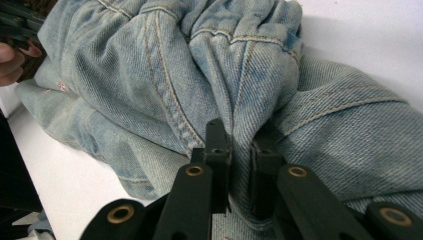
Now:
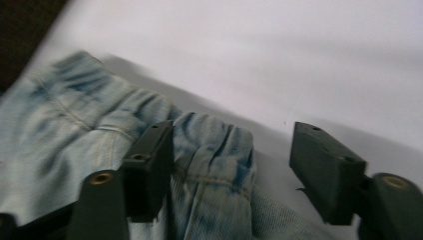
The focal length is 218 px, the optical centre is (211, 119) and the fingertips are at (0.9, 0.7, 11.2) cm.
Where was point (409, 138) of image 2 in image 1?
out of view
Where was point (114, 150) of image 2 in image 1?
[160, 27]
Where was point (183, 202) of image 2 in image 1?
[232, 60]
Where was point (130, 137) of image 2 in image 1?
[173, 14]
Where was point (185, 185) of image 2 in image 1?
[231, 46]
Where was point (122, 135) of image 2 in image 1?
[164, 12]
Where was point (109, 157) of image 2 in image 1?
[158, 35]
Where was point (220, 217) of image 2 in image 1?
[273, 67]
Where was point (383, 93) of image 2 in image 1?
out of view
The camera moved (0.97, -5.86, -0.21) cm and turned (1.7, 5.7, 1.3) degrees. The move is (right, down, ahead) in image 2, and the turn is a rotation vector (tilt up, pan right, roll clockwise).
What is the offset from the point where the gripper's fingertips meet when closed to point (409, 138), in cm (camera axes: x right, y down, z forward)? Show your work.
Match in image 1: out of view, so can't triangulate
Depth ≈ 10.8 cm
Right of the camera = (x − centre x) × depth ÷ focal length = (409 − 211) × 10.8 ÷ 218 = 9.8 cm
Down from the camera = (y − centre y) × depth ÷ focal length = (138 − 119) × 10.8 ÷ 218 = 0.9 cm
From the fingertips = (right, down, depth) − fingertips = (9.8, 0.9, 10.8) − (0.9, 0.7, 11.2) = (8.9, 0.2, -0.4) cm
Is that point where the fingertips would close? no
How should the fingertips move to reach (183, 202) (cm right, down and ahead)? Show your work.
Match in image 1: (232, 60)
Lens distortion: small
Corrected for the turn = (232, 60) rotated by (-1.7, -5.7, -1.3) degrees = (209, 67)
Disparity in y = 67 − 202 = -135 px
Pixels from centre = 67 − 119 = -52 px
Depth = (focal length × move down − pixels from centre × move ahead) ÷ disparity = (218 × (-5.86) − (-52) × (-0.21)) ÷ (-135) = (-1277.48 − 10.92) ÷ (-135) = -1288.4 ÷ (-135) = 9.5 cm
Right of the camera = (x − centre x) × depth ÷ focal length = (183 − 211) × 9.5 ÷ 218 = -1.2 cm
Down from the camera = (y − centre y) × depth ÷ focal length = (202 − 119) × 9.5 ÷ 218 = 3.6 cm
From the fingertips = (right, down, depth) − fingertips = (-1.2, 3.6, 9.5) − (0.9, 0.7, 11.2) = (-2.1, 2.9, -1.7) cm
Is that point where the fingertips would close? no
